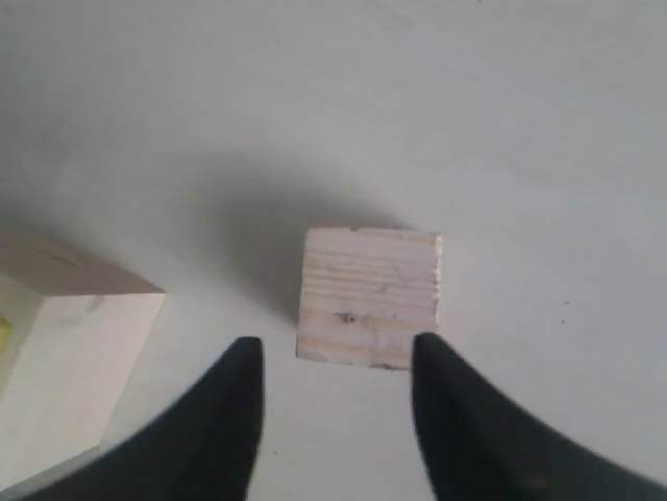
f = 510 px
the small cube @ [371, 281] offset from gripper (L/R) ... Right by 1.3 centimeters
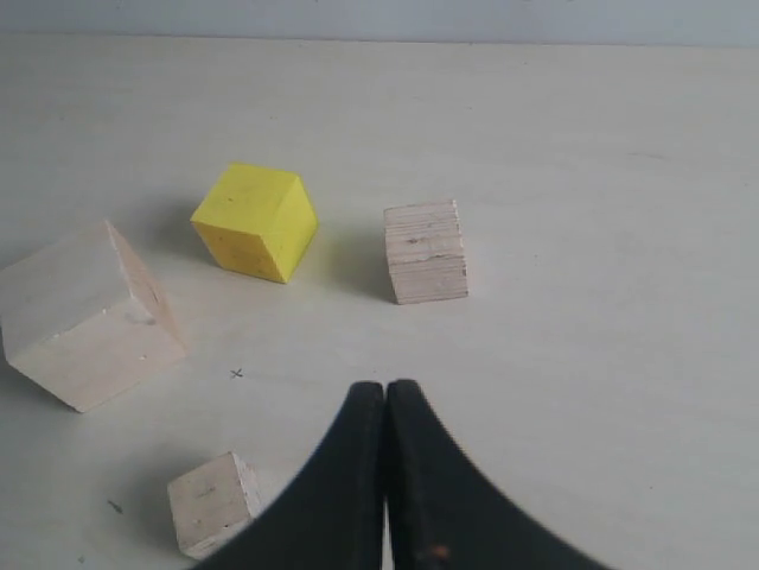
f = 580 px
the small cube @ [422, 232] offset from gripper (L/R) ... Right by 3.1 centimeters
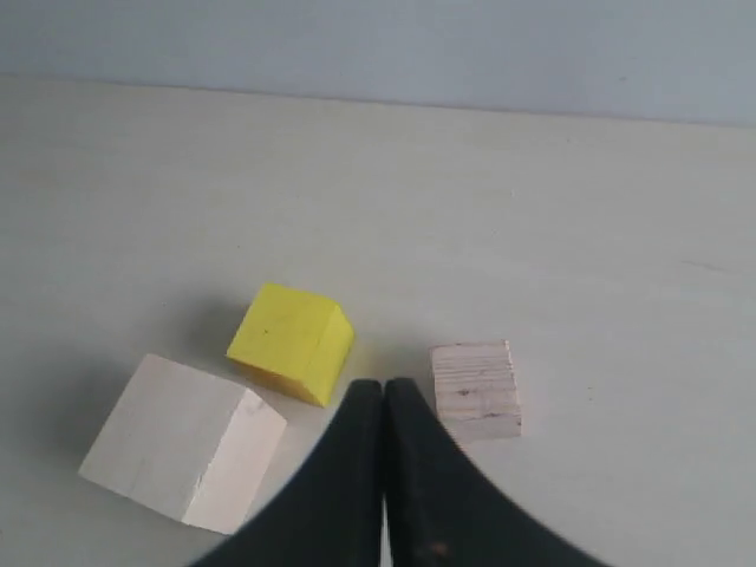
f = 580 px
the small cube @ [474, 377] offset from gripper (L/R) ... Right by 6.2 centimeters
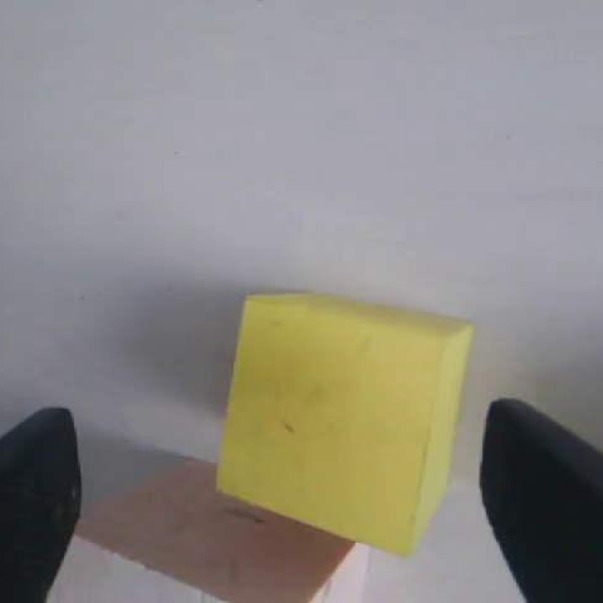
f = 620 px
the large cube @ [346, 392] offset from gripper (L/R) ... Right by 1.9 centimeters
